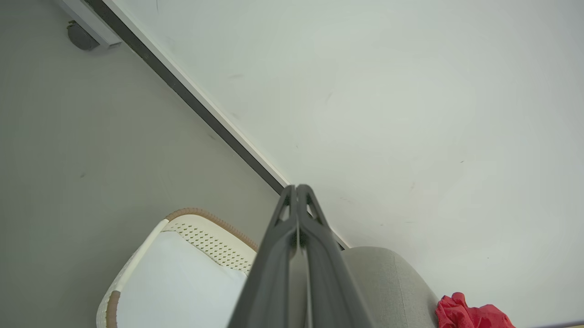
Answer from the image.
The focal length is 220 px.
Looking at the surface at x=540, y=222 and the surface at x=47, y=159, the camera sits closer to the surface at x=47, y=159.
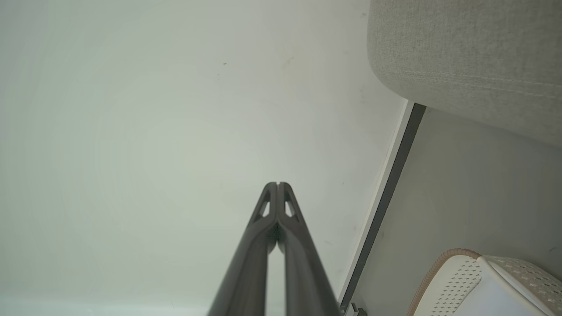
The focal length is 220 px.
Looking at the surface at x=425, y=176 and the seat at x=474, y=53, the camera sits closer to the seat at x=474, y=53.
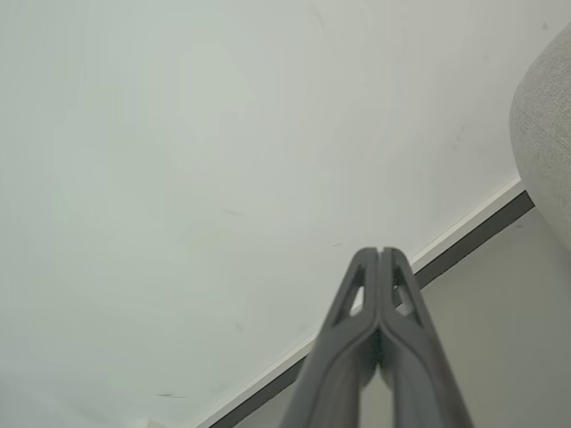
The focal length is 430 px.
Looking at the surface at x=551, y=94 and the surface at x=3, y=264, the camera sits closer to the surface at x=551, y=94.
